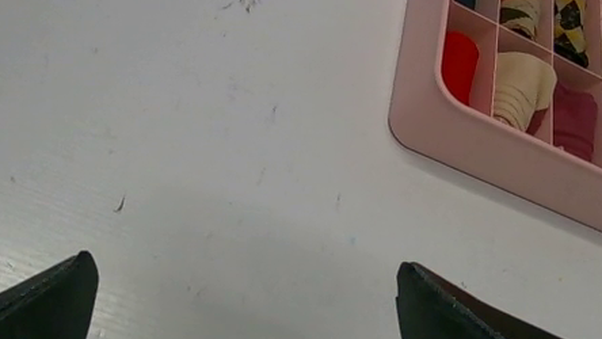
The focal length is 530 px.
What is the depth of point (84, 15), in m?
0.396
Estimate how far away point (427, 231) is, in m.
0.436
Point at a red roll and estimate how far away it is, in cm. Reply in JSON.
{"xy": [458, 67], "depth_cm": 43.8}
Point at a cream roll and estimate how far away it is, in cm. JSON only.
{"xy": [524, 90], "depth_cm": 43.2}
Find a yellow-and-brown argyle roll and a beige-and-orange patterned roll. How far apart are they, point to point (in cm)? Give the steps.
Yellow-and-brown argyle roll: pixel (571, 15), depth ≈ 49.5 cm
Beige-and-orange patterned roll: pixel (522, 4), depth ≈ 47.4 cm
Gap in the image plane ≈ 5.7 cm
Depth gap = 49.5 - 47.4 = 2.1 cm
Distance = √(gap in the image plane² + depth gap²) = √(5.7² + 2.1²) = 6.1 cm
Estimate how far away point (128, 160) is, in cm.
37.1
